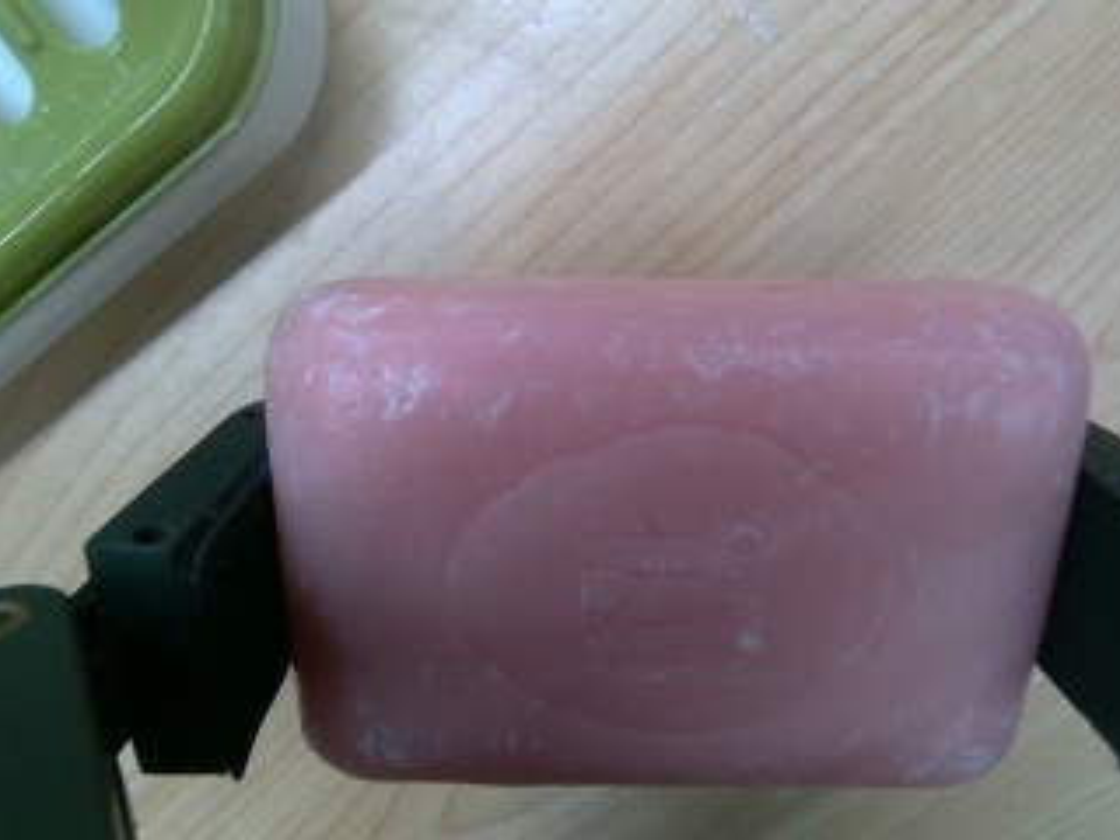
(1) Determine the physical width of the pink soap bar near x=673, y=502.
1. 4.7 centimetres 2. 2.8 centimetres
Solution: 1
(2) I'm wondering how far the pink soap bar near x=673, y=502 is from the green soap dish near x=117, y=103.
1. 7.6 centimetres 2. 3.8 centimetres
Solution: 1
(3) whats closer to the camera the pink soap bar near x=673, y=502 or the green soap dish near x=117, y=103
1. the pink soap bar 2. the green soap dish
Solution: 1
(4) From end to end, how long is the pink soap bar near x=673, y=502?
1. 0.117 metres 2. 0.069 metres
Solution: 2
